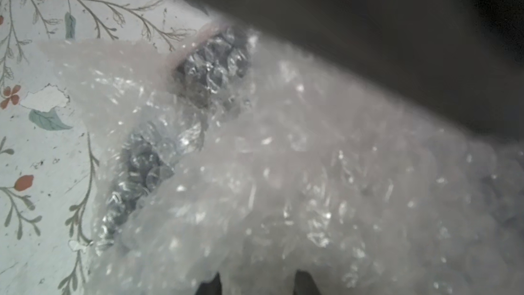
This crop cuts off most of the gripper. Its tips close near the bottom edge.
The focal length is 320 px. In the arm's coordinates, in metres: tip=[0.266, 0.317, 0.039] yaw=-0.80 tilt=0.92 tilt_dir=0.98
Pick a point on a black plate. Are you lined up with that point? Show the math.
Black plate: pixel (144, 160)
Spot straight below the gripper: (275, 289)
Offset right in the image ≈ -0.059 m
Offset up in the image ≈ 0.048 m
Image right, in the arm's axes = (cos(yaw), sin(yaw)) = (cos(-0.80), sin(-0.80)) = (0.697, -0.717)
Image up, in the arm's axes = (-sin(yaw), cos(yaw)) = (0.717, 0.697)
Move = offset right × image right + offset up × image up = -0.059 × (0.697, -0.717) + 0.048 × (0.717, 0.697) = (-0.007, 0.076) m
Target = tip + move = (0.266, 0.317) + (-0.007, 0.076) = (0.259, 0.393) m
Length of the move = √((-0.007)² + 0.076²) = 0.076 m
Lined up (within 0.02 m)? 0.076 ≥ 0.02, so no
